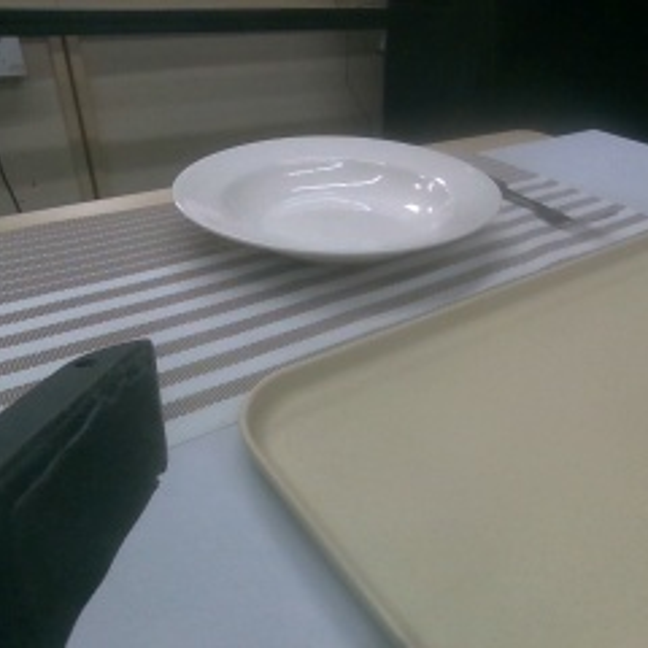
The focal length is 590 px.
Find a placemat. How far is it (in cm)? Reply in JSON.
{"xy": [74, 287], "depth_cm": 32.4}
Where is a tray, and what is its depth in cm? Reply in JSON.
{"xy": [479, 449], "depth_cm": 22.9}
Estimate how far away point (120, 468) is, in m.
0.078
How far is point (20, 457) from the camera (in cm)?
6.1
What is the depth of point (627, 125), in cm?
100.5
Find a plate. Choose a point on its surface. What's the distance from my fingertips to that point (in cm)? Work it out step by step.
Where the fingertips would meet: pixel (431, 357), depth ≈ 11.2 cm
Plate: pixel (319, 198), depth ≈ 43.7 cm
Ahead = object depth - fingertip depth = 43.7 - 11.2 = 32.5 cm
Right of the fingertips ≈ -5.2 cm
Down from the fingertips ≈ -10.0 cm
Total distance = sqrt(ahead^2 + right^2 + down^2) = sqrt(32.5^2 + (-5.2)^2 + (-10.0)^2) = 34.4 cm
